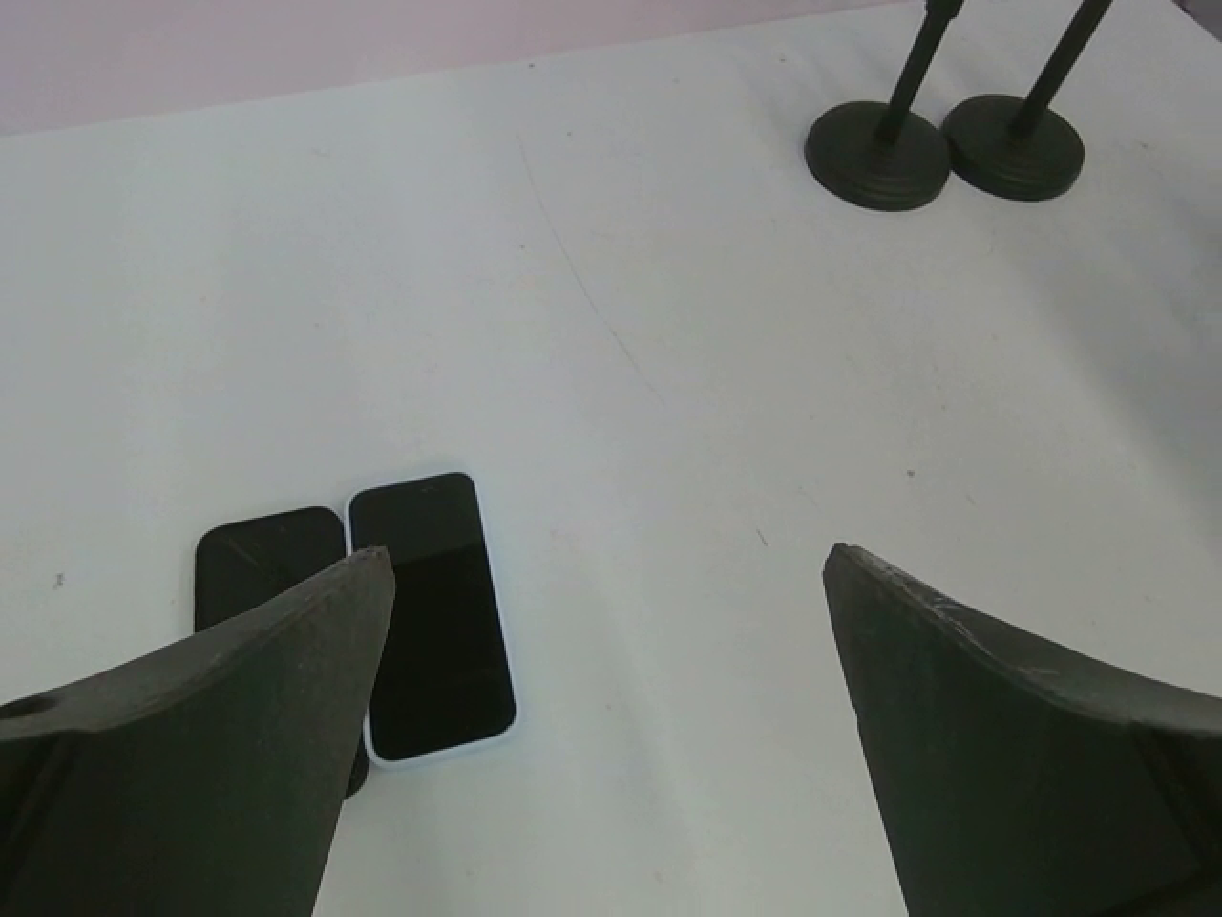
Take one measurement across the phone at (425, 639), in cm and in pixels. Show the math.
Physical span ~ 14.5 cm
Edge pixels: (396, 485), (446, 750)
Apparent span = sqrt((446 - 396)**2 + (750 - 485)**2) = 270 px
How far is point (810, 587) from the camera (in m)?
0.410
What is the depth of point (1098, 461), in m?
0.460
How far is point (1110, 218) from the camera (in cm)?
56.8
